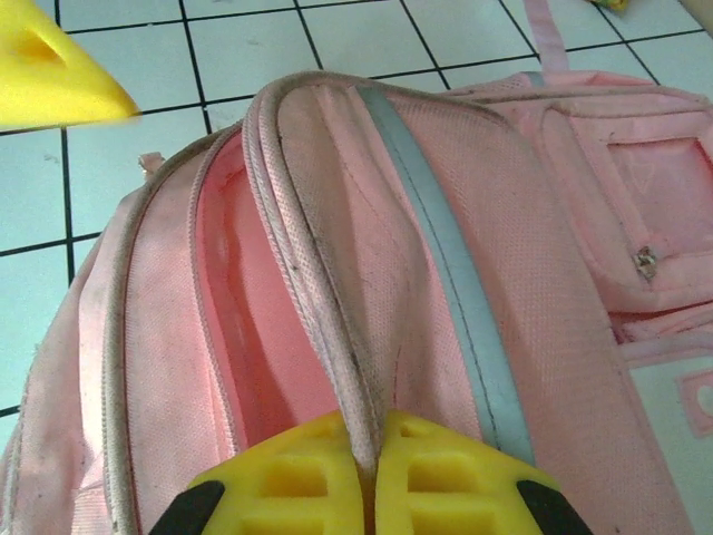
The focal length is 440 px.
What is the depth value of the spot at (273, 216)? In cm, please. It's about 9 cm away.
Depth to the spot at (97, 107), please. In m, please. Around 0.08 m.
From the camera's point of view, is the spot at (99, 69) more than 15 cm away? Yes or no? No.
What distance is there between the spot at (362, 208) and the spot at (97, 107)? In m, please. It's about 0.06 m.
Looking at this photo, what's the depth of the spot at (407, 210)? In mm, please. It's roughly 119 mm from the lens.
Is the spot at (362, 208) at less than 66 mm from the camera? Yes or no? No.
